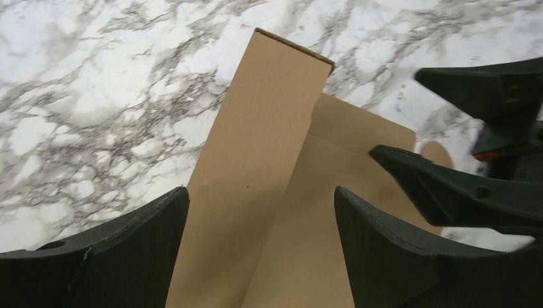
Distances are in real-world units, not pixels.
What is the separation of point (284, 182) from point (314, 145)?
197mm

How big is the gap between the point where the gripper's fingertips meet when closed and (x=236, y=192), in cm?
3.4

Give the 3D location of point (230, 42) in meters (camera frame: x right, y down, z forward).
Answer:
(-0.060, -0.157, 0.379)

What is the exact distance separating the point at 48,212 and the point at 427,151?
497 mm

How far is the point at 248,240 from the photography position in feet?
0.58

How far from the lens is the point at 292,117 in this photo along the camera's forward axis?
0.19 metres

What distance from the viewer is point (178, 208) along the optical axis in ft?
0.43

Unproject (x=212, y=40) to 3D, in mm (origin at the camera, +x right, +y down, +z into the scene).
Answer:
(-85, -160, 378)

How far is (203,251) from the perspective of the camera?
0.568 ft

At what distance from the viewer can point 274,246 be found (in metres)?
0.35

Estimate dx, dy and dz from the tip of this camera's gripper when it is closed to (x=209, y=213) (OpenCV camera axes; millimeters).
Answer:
(-33, 17, 26)

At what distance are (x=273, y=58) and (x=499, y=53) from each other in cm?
41.2

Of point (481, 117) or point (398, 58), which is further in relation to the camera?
point (398, 58)

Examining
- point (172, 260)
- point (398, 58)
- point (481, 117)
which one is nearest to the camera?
point (172, 260)

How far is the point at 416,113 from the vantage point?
15.29 inches

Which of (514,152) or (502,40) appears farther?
(502,40)

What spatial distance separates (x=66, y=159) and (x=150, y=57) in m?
0.17

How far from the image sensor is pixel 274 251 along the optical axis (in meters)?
0.35

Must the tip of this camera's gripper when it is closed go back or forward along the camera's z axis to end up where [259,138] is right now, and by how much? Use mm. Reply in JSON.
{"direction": "forward", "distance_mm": 34}

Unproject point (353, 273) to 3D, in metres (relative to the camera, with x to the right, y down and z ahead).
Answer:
(0.033, 0.049, 0.116)

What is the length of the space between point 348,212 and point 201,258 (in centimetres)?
10.1

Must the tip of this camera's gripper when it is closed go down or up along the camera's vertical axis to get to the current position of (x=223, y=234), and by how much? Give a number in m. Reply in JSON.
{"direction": "down", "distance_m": 0.030}

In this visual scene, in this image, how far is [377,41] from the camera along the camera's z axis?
15.61 inches

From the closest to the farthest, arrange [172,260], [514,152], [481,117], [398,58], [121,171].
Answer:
[172,260]
[514,152]
[481,117]
[121,171]
[398,58]

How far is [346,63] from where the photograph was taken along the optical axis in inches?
15.30

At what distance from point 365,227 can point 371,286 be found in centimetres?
2.0

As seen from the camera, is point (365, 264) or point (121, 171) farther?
point (121, 171)
